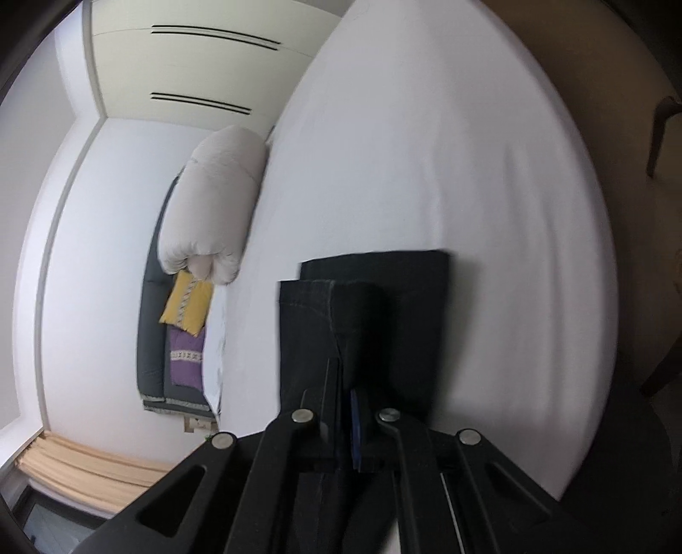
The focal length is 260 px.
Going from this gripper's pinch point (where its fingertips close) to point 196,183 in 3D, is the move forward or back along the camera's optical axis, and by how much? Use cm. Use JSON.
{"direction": "forward", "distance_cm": 74.1}

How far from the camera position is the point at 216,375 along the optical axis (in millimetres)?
1426

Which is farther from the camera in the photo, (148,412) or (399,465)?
(148,412)

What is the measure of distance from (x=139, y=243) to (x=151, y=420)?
153.7 centimetres

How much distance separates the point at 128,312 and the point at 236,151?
67.20 inches

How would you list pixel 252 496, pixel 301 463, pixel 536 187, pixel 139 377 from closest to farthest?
1. pixel 252 496
2. pixel 301 463
3. pixel 536 187
4. pixel 139 377

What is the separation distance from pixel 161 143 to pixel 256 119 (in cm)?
96.9

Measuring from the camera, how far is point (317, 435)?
0.077 meters

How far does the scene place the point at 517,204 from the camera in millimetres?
109

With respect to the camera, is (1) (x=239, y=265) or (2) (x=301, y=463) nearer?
(2) (x=301, y=463)

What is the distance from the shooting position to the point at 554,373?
0.079 meters

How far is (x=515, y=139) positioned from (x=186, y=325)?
1878mm

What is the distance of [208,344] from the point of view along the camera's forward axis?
1527 millimetres

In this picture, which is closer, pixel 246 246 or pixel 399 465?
pixel 399 465

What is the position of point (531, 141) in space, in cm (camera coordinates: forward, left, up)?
(9.9, -10.4, 8.6)

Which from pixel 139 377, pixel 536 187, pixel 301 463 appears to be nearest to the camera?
pixel 301 463

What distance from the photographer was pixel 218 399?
4.511 feet

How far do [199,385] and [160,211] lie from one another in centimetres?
146.7

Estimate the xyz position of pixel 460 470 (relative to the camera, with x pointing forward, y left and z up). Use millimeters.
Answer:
(58, -34, -49)

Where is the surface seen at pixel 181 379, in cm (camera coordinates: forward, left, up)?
(158.7, 116.5, -60.1)

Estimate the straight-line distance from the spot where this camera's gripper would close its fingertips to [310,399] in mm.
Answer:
37

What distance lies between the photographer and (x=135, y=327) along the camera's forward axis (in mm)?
1690

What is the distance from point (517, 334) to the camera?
99 millimetres

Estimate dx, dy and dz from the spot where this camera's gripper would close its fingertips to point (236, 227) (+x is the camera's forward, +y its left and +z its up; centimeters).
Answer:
(81.6, 41.2, 30.6)

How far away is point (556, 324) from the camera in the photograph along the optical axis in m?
0.083

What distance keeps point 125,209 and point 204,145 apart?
152.2 cm

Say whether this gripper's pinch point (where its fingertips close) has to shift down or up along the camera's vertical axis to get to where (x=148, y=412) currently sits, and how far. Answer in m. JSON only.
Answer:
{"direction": "down", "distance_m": 0.969}
